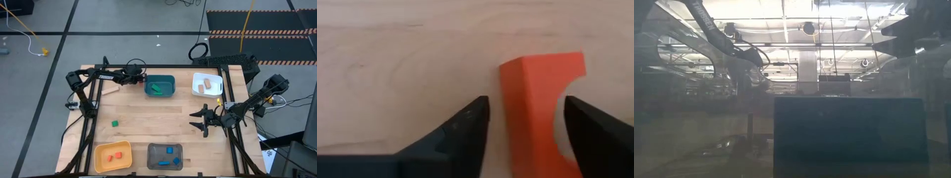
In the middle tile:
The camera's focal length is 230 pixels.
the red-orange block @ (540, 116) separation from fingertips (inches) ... 0.7
